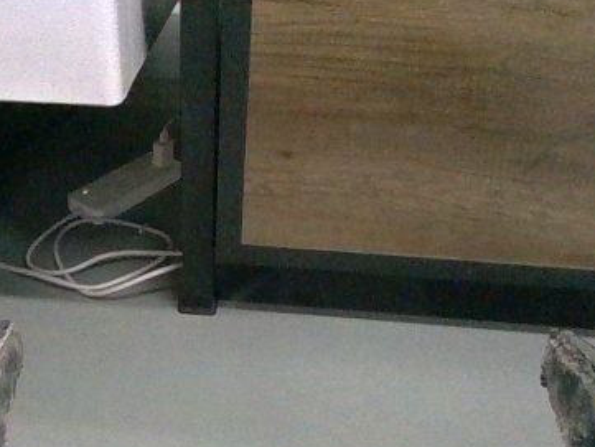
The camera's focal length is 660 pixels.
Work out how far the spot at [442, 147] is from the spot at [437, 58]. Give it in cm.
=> 10.3
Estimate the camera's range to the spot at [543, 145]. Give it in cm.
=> 74.3
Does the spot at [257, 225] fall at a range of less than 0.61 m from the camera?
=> no
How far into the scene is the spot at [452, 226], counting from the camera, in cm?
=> 79.9
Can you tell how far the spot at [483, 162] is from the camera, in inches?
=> 29.7
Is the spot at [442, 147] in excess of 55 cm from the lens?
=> yes
